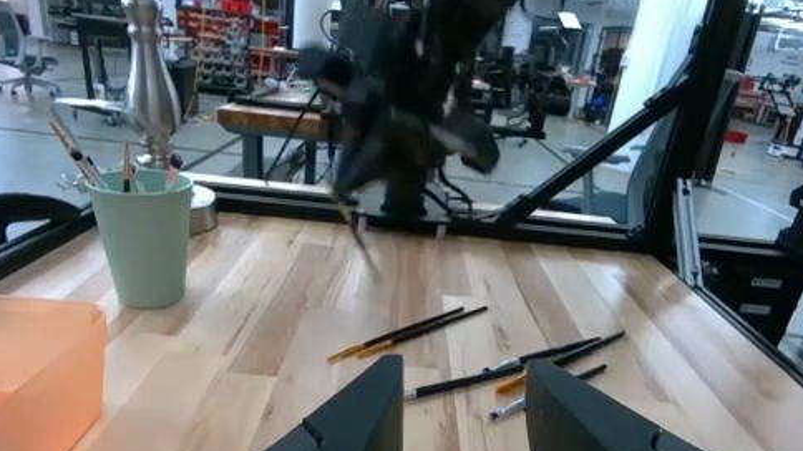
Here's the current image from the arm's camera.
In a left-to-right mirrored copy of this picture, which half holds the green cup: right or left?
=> right
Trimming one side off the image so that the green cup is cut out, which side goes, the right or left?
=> left
